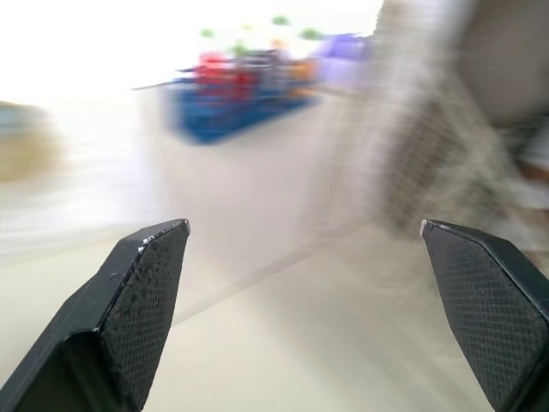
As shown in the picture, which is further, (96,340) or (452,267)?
(452,267)

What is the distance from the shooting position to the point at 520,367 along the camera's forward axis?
0.061 m

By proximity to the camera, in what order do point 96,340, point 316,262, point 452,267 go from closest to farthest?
point 96,340
point 452,267
point 316,262

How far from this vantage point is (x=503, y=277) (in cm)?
6.6

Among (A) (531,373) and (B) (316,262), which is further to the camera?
(B) (316,262)

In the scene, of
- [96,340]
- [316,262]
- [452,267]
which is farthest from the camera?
[316,262]

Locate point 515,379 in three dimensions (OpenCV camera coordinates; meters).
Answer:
(0.044, 0.032, 0.062)

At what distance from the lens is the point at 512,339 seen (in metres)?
0.063

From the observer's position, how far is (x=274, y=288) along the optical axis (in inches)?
11.80

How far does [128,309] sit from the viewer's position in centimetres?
6.4

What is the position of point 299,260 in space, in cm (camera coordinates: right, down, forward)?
(2.3, 5.3, 32.9)

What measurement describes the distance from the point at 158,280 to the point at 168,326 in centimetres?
1.5

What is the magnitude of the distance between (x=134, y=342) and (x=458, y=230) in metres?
0.079

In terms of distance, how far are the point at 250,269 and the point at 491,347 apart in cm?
25.3

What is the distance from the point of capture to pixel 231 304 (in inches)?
11.05

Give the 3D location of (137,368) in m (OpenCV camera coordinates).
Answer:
(-0.028, 0.033, 0.067)

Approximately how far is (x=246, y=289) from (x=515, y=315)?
0.248 meters

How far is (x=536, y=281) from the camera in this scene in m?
0.063

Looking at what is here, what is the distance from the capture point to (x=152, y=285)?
0.241 ft

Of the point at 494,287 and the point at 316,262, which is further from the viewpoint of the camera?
the point at 316,262

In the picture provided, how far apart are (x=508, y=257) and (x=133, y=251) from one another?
7.8 cm

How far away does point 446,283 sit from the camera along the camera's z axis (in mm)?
90
